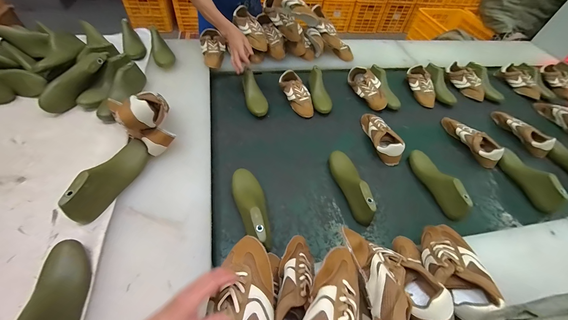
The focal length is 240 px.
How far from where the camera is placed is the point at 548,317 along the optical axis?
0.39m

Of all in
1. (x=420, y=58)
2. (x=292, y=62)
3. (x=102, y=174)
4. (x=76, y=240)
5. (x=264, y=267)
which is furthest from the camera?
(x=420, y=58)

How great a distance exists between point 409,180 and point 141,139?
824 millimetres

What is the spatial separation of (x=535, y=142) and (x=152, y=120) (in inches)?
53.12

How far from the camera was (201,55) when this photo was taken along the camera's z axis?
104.9 centimetres

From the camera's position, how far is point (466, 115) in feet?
3.43

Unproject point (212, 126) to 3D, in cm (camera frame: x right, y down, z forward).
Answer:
(-25.0, -11.6, 83.2)

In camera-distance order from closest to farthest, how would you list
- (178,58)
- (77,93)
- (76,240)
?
(76,240)
(77,93)
(178,58)

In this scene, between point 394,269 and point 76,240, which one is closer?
point 394,269

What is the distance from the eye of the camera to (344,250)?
426mm

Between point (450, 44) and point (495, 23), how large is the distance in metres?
0.62

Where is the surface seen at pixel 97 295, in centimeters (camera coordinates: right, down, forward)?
(-37.2, 27.1, 47.6)

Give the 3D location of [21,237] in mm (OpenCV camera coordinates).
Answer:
(-577, 171, 525)

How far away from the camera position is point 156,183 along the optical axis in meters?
0.64

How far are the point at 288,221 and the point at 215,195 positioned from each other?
228 millimetres

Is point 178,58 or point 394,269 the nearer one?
point 394,269

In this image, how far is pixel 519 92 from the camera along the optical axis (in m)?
1.20

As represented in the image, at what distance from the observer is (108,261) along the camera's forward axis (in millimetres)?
514

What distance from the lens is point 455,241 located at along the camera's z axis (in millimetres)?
545

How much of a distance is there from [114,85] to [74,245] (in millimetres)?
530

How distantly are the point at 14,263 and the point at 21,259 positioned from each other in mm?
11

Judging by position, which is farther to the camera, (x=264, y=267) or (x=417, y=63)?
(x=417, y=63)

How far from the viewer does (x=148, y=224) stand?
22.52 inches
